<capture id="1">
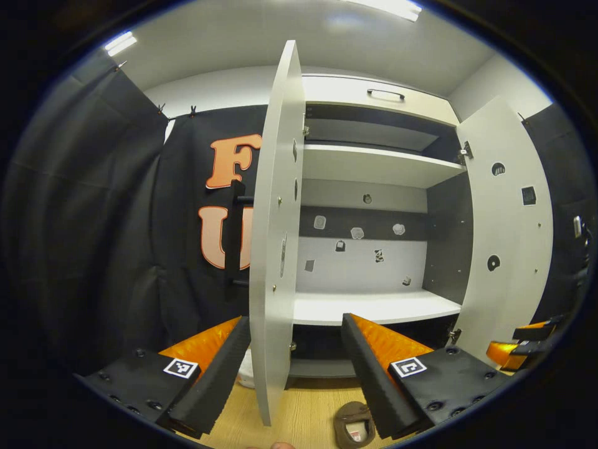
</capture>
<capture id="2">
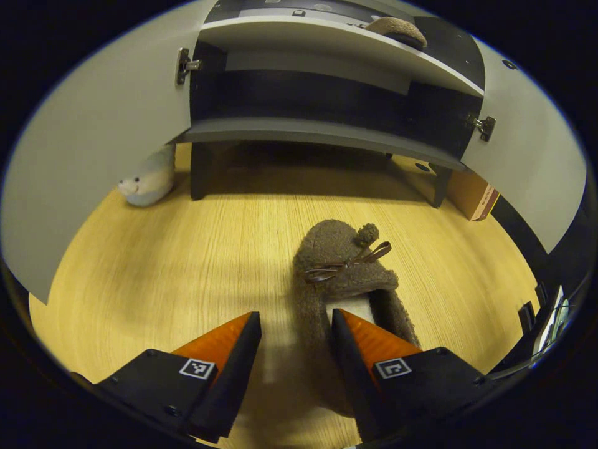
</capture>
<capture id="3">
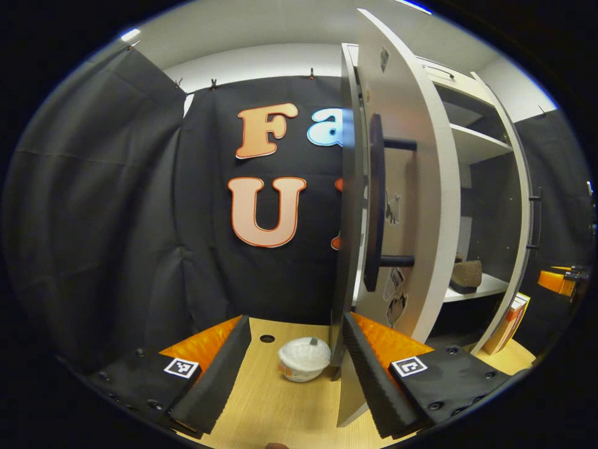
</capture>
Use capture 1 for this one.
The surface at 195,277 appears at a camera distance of 864 mm.
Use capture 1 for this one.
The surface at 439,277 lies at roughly 552 mm from the camera.
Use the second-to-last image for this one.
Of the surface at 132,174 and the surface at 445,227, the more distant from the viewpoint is the surface at 445,227.
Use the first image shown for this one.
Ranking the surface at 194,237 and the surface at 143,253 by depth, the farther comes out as the surface at 194,237.
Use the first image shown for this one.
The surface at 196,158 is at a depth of 909 mm.
